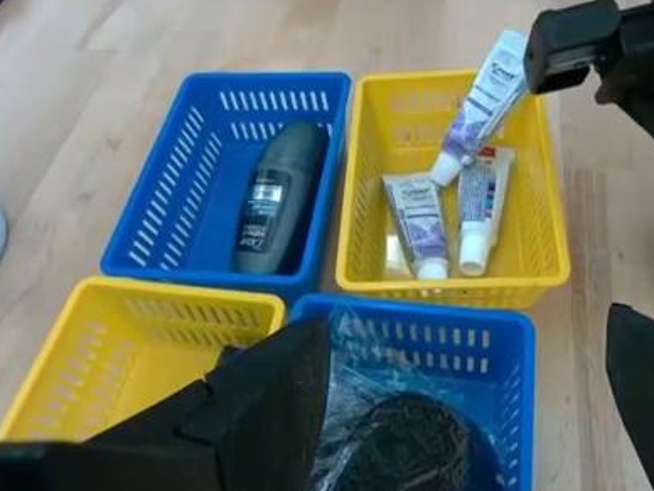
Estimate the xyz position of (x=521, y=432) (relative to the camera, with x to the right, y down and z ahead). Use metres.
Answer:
(0.078, 0.076, 0.212)

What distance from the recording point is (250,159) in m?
0.401

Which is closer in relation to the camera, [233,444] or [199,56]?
[233,444]

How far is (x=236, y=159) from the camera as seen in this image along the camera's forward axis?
0.403m

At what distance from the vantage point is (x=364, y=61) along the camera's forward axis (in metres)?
0.439

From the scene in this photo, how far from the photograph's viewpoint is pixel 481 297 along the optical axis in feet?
0.866

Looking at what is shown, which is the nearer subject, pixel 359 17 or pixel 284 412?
pixel 284 412

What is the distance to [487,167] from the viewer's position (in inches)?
13.29

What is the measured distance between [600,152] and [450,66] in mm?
138

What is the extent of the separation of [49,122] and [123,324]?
0.772ft

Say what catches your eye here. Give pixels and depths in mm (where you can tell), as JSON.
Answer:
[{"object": "yellow tray", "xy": [541, 267]}, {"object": "dark mesh puff", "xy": [396, 451]}, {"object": "blue tray", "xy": [160, 203], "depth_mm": 344}]

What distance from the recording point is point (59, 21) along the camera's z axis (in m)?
0.551

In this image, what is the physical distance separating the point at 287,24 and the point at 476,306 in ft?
1.079

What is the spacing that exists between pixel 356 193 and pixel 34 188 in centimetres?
26.3

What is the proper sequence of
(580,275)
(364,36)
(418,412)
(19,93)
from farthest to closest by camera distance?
(19,93) → (364,36) → (580,275) → (418,412)

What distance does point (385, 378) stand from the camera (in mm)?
265

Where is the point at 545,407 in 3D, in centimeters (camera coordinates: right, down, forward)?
(11.2, 8.4, 26.9)

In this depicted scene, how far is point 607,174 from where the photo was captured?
0.334m
